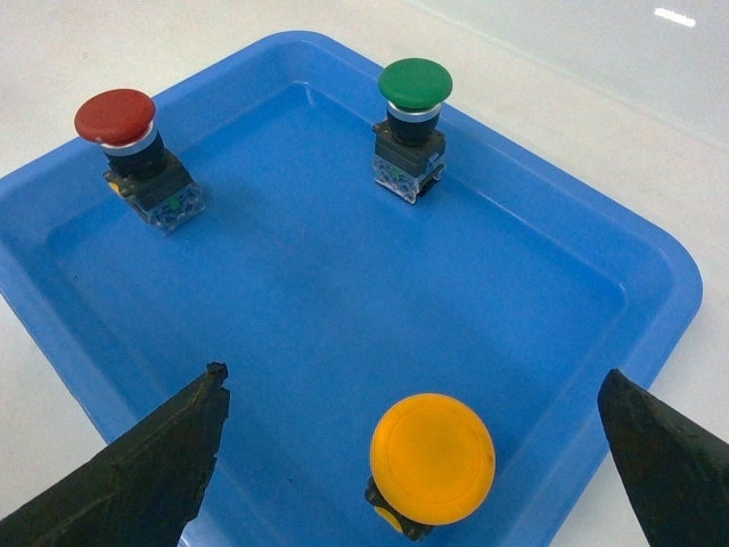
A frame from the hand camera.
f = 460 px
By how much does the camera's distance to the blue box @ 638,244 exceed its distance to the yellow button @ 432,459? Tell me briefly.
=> Approximately 0.099 meters.
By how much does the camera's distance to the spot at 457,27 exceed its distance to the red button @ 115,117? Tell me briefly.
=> Approximately 0.180 meters.
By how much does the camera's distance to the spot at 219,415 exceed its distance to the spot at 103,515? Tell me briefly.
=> Approximately 0.033 meters.
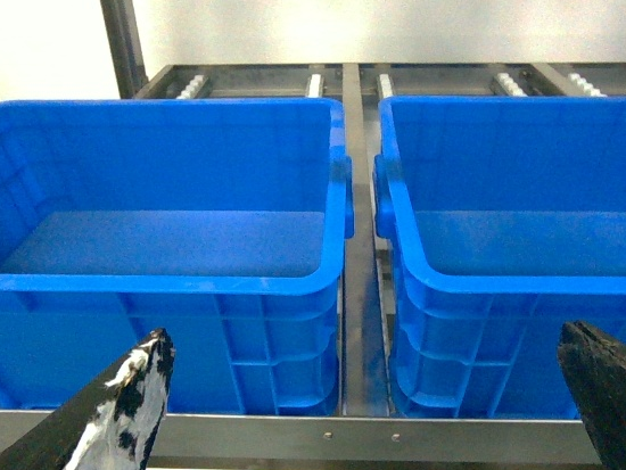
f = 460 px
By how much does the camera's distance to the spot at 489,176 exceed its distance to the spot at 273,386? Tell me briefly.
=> Approximately 0.229 meters.
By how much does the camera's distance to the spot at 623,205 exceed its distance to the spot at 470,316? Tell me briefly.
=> Approximately 0.302 meters.
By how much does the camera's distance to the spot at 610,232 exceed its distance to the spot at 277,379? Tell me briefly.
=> Approximately 0.217 meters.
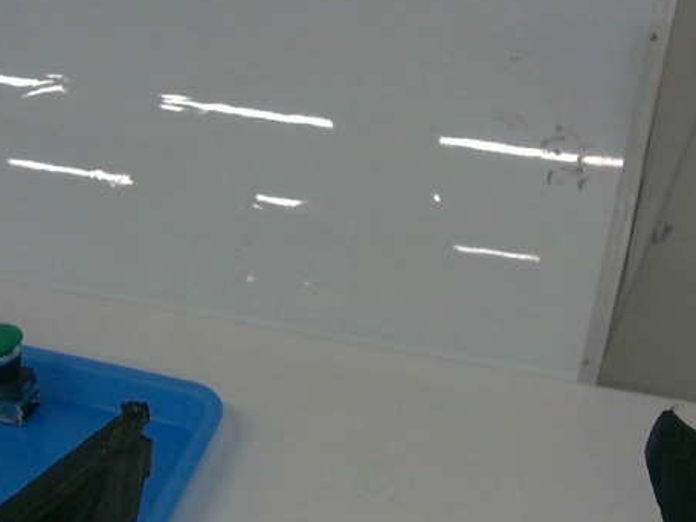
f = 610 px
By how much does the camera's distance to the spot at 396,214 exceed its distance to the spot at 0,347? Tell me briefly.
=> Approximately 0.177 meters.
